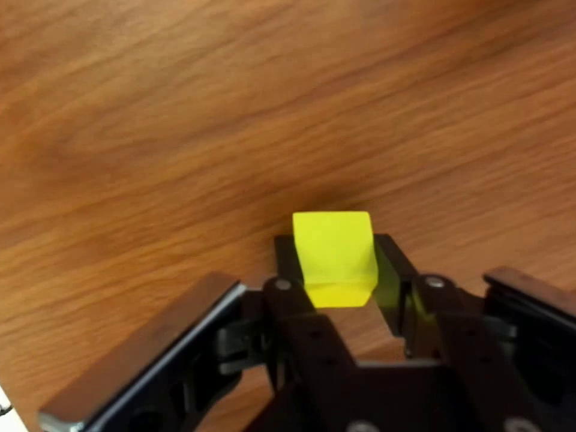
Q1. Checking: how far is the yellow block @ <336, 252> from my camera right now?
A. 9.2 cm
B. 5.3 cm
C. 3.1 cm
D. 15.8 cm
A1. D

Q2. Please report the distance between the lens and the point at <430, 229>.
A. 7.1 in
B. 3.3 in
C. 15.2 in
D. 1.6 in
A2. A

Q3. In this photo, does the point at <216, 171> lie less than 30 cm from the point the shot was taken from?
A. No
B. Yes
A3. B

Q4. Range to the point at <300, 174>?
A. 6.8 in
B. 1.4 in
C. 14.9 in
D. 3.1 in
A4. A

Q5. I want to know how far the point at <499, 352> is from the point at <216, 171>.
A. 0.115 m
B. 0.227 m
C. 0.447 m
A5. A

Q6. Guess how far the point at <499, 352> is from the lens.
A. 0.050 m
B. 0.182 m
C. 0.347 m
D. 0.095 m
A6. D

